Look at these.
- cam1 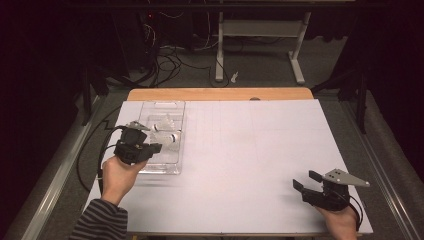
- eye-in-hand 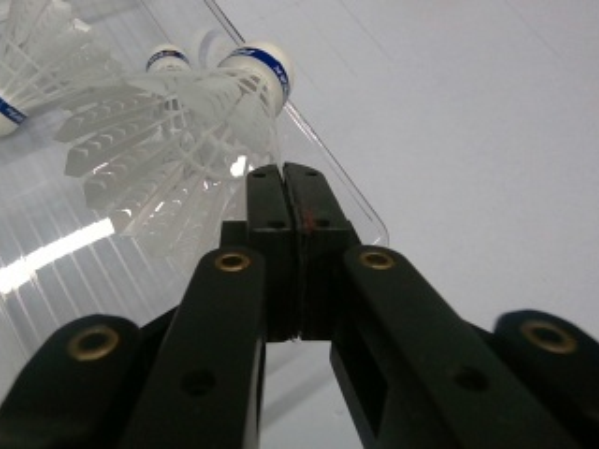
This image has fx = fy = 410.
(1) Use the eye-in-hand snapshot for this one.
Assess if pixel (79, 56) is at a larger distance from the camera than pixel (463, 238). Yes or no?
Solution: no
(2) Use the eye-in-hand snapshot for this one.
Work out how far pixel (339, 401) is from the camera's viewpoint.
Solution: 20.9 cm
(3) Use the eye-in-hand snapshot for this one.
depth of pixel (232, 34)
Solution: 27.1 cm
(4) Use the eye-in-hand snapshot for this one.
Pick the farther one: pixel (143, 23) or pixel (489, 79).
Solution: pixel (489, 79)
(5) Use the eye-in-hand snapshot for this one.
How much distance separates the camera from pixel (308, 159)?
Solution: 25.1 cm
